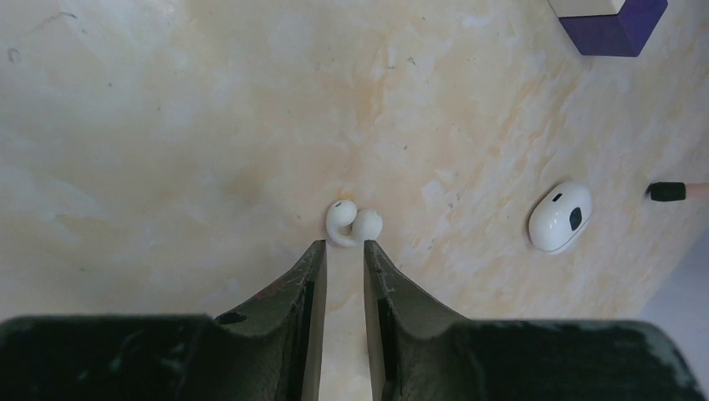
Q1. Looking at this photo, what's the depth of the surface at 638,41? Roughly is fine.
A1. around 20 cm

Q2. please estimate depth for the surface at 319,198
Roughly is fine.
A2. around 17 cm

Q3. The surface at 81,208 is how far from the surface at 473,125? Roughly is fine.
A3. around 18 cm

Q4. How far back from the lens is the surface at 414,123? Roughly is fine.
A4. around 18 cm

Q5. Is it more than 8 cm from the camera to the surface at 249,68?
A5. yes

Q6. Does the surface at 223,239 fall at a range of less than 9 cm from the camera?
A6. no

